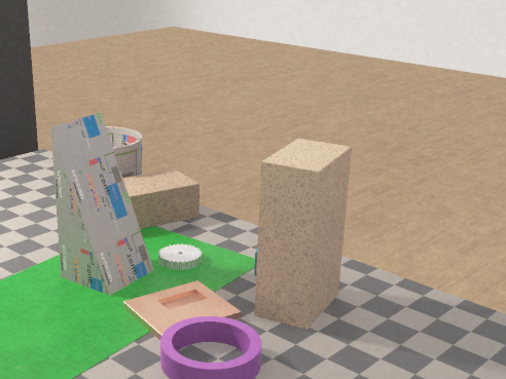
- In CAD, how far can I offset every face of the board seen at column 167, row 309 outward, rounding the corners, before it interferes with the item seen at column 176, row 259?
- About 1.8 inches.
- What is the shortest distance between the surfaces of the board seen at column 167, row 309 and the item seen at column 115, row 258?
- About 1.3 inches.
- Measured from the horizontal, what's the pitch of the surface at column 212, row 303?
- About 0 deg.
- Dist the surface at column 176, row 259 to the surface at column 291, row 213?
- About 8.4 inches.
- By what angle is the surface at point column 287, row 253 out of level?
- About 90 deg.
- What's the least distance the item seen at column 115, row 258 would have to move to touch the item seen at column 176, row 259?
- About 0.6 inches.
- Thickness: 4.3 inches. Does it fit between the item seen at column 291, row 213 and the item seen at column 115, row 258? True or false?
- True.
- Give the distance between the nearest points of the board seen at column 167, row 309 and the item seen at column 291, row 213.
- About 0.6 inches.
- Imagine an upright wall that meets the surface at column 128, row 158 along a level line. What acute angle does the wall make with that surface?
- About 1 deg.
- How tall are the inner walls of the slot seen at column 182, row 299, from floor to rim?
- About 0.2 inches.
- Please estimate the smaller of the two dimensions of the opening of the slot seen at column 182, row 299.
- About 1.0 inches.
